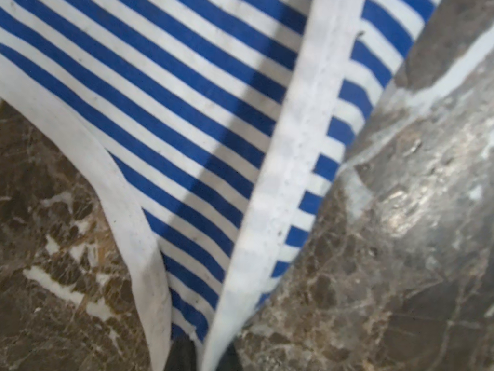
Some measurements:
**Question:** what correction lines the end effector up with the striped cloth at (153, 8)? horizontal and vertical
Answer in inches. Positive means right and down.
**Answer:** [-0.6, -3.3]

**Question:** What is the depth gap between the gripper fingertips and the striped cloth, along the approach direction only (inches)?
**Answer:** 2.0

